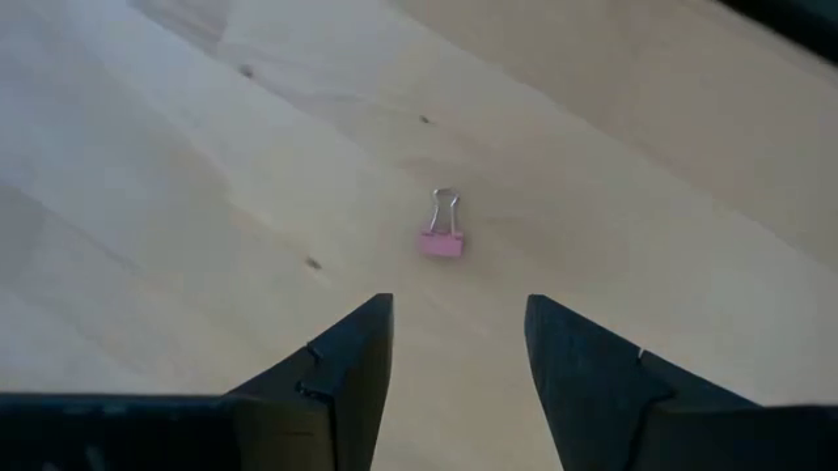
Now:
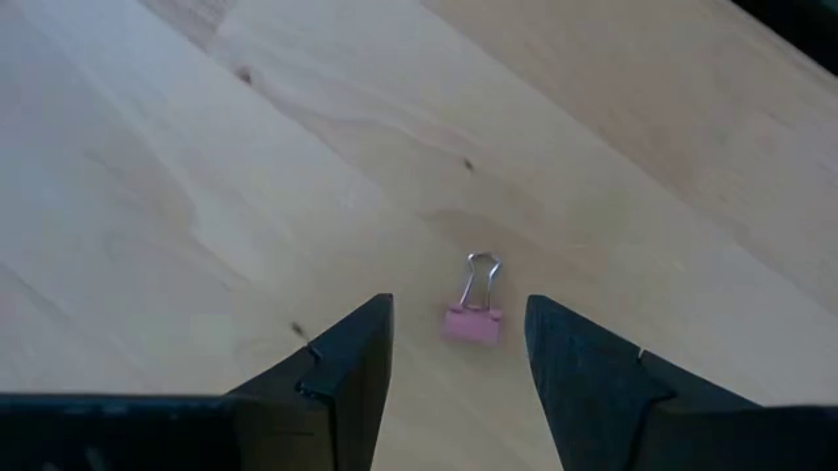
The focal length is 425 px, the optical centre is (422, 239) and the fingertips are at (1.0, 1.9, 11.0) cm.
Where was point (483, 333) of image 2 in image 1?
[450, 251]
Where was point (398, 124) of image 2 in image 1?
[370, 97]
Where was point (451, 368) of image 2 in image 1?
[428, 279]
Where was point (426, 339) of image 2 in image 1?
[406, 259]
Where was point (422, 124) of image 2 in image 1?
[389, 95]
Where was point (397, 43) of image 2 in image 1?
[363, 32]
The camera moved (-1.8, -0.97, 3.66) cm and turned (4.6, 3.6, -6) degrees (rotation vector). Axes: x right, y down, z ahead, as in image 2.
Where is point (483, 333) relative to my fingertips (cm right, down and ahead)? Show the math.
In image 1: (450, 251)
Lens distortion: small
With the camera's turn undone = (450, 251) rotated by (-4.6, -3.6, 6) degrees = (420, 287)
Shift in x = 420 - 483 = -63 px
Pixels from centre = 420 - 422 = -2 px
Depth = (focal length × move right - pixels from centre × move ahead) / shift = (425 × (-1.8) - (-2) × 3.66) / (-63) = (-765 - (-7.32)) / (-63) = -757.68 / (-63) = 12.0 cm
Right of the camera = (x - centre x) × depth / focal length = (483 - 422) × 12.0 / 425 = 1.7 cm
Down from the camera = (y - centre y) × depth / focal length = (333 - 239) × 12.0 / 425 = 2.7 cm
From the fingertips = (right, down, depth) - fingertips = (1.7, 2.7, 12.0) - (1.0, 1.9, 11.0) = (0.7, 0.8, 1.0) cm
If I closed now, would that point be between the fingertips? maybe
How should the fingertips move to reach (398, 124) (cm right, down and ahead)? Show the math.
In image 1: (370, 97)
Lens distortion: small
With the camera's turn undone = (370, 97) rotated by (-4.6, -3.6, 6) degrees = (357, 127)
Shift in x = 357 - 398 = -41 px
Pixels from centre = 357 - 422 = -65 px
Depth = (focal length × move right - pixels from centre × move ahead) / shift = (425 × (-1.8) - (-65) × 3.66) / (-41) = (-765 - (-237.9)) / (-41) = -527.1 / (-41) = 12.9 cm
Right of the camera = (x - centre x) × depth / focal length = (398 - 422) × 12.9 / 425 = -0.7 cm
Down from the camera = (y - centre y) × depth / focal length = (124 - 239) × 12.9 / 425 = -3.5 cm
From the fingertips = (right, down, depth) - fingertips = (-0.7, -3.5, 12.9) - (1.0, 1.9, 11.0) = (-1.7, -5.4, 1.9) cm
If I closed now, would that point be between the fingertips? no
